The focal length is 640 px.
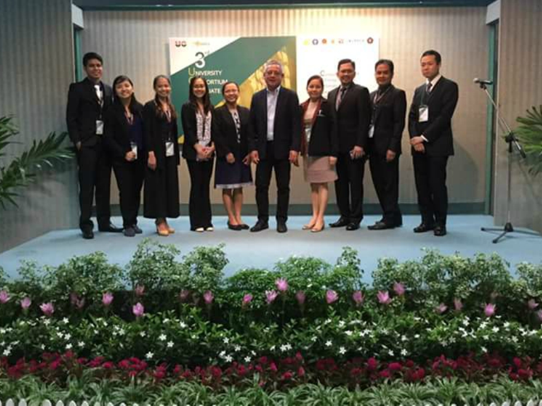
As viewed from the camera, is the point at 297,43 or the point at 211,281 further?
the point at 297,43

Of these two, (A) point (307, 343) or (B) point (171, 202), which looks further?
(B) point (171, 202)

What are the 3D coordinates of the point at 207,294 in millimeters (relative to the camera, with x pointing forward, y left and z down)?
(3491, 346, 495)

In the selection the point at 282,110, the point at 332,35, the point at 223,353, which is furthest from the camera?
the point at 332,35

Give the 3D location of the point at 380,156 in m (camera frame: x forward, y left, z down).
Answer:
(6.34, -1.08, -0.46)

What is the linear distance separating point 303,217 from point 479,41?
2.97 meters

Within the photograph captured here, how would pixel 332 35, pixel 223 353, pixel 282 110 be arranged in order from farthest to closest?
pixel 332 35, pixel 282 110, pixel 223 353

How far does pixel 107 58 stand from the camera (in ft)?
25.6

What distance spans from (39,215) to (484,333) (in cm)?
496

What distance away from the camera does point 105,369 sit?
120 inches

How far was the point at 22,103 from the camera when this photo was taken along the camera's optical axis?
260 inches

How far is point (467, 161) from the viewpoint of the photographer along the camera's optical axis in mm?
7995

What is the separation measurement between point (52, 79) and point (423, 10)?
4.36 meters

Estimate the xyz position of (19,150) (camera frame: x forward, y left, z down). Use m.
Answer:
(6.63, 2.60, -0.54)

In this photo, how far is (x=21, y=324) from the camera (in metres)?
3.34

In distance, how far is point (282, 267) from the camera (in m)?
3.77

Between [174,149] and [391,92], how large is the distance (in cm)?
217

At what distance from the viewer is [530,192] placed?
6.59 metres

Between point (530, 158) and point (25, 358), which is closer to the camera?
point (25, 358)

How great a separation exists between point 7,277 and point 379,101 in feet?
12.3

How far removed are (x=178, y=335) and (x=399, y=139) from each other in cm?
362

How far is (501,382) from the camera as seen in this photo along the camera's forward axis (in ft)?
9.83

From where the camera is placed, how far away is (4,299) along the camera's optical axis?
350 centimetres
